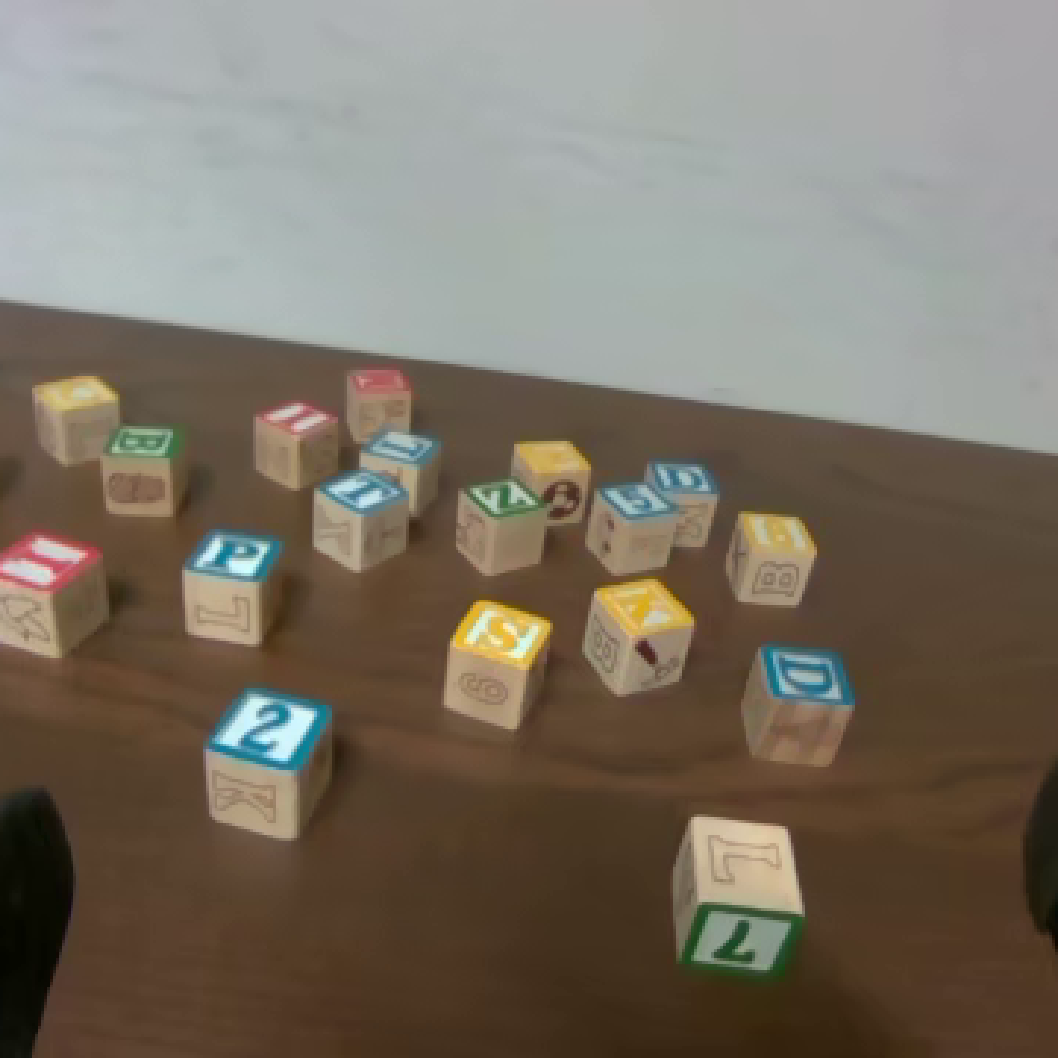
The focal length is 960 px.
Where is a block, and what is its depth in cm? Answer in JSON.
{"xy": [271, 739], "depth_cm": 28.3}
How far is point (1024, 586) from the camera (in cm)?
47.8
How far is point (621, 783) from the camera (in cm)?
33.0
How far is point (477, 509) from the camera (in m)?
0.415
